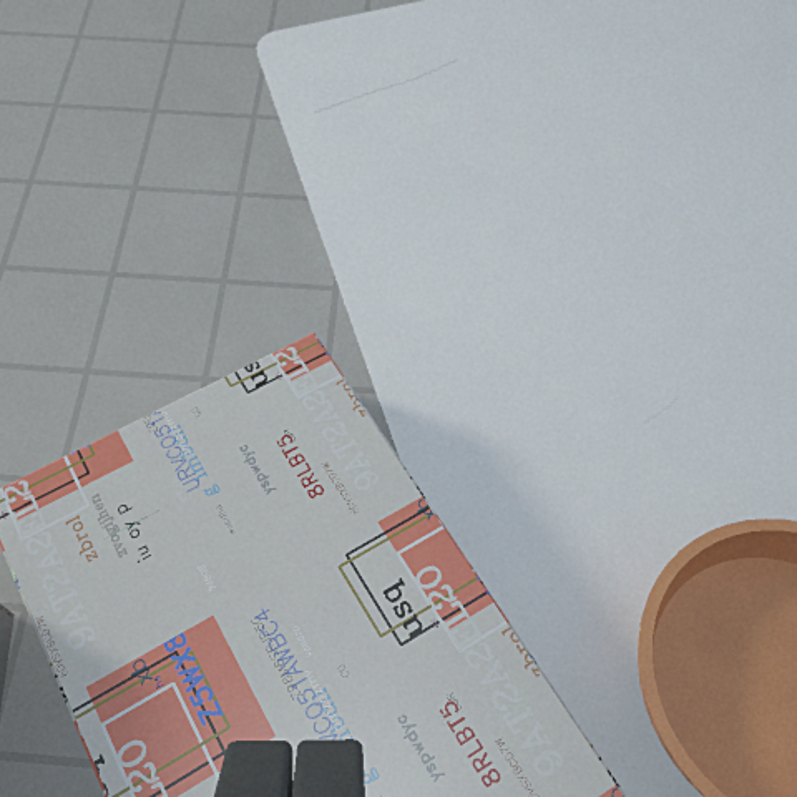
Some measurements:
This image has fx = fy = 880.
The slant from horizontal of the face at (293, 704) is 0 deg.
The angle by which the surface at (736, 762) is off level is 0 deg.
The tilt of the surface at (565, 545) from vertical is 90 deg.
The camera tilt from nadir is 28 deg.
